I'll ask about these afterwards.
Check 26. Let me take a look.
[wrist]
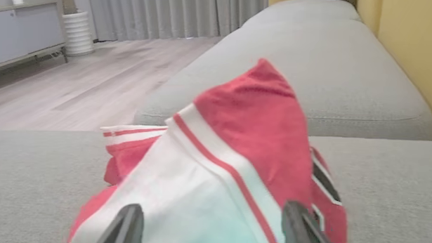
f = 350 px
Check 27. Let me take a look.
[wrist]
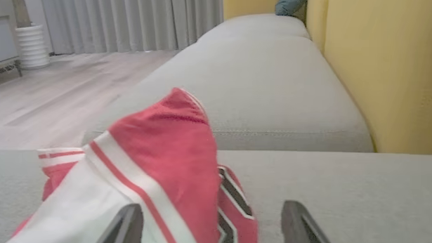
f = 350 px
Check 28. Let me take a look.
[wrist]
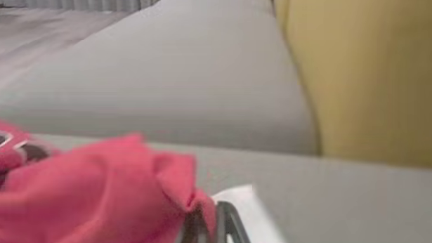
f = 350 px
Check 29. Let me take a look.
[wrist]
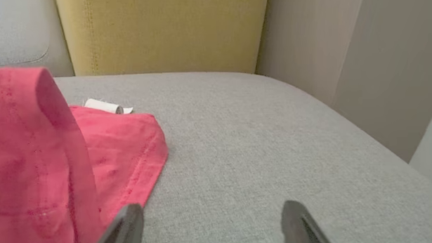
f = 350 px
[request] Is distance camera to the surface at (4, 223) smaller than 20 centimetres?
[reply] Yes.
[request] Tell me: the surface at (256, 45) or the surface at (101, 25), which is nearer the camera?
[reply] The surface at (101, 25).
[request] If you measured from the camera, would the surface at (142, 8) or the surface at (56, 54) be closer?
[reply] The surface at (142, 8).
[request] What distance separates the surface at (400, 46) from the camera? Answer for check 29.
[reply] 53 centimetres.
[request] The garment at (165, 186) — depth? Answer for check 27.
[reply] 17 centimetres.
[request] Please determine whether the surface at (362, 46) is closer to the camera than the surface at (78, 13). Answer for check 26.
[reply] Yes.
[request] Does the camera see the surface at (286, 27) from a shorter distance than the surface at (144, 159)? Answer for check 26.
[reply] No.
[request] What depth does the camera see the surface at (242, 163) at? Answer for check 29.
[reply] 27 centimetres.
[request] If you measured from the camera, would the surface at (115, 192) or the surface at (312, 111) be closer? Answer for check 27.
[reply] The surface at (115, 192).
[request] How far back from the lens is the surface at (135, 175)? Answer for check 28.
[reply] 12 centimetres.
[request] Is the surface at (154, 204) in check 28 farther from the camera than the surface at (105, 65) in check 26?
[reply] No.
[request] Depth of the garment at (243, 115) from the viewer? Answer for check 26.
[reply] 17 centimetres.
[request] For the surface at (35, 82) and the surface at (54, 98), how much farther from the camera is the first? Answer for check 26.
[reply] 44 centimetres.
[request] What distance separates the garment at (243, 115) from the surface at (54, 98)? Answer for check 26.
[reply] 216 centimetres.
